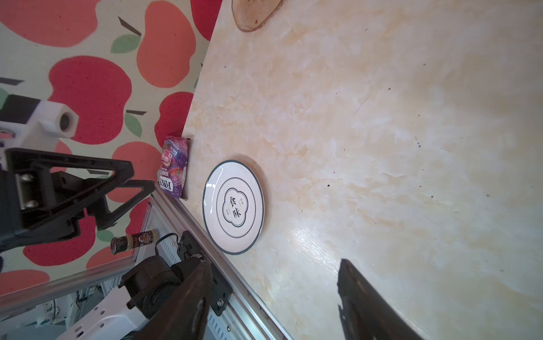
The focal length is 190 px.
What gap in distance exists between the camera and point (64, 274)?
21.16 inches

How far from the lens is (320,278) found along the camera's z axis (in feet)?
0.992

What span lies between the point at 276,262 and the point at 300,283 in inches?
2.07

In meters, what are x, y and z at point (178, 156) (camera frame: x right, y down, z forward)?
(-0.248, -0.022, 0.502)

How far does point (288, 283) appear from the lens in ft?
1.090

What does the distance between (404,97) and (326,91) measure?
0.112 metres

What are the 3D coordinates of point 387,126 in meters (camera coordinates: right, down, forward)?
(0.163, -0.050, 0.267)

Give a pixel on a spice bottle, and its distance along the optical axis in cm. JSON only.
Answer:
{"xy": [133, 240], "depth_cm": 53.2}

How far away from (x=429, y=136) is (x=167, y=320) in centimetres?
30.7

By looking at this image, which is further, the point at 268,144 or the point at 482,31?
the point at 268,144

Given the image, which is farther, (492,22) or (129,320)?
(129,320)

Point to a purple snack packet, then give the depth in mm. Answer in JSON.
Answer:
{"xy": [174, 168], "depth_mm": 501}

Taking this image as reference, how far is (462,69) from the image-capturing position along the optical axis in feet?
0.752

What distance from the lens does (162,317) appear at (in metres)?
0.064

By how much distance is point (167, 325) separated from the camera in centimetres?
6.4

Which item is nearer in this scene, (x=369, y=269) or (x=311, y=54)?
(x=369, y=269)

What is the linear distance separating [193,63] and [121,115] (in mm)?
223

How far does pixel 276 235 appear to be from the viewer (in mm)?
352

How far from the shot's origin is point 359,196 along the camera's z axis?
0.919 ft
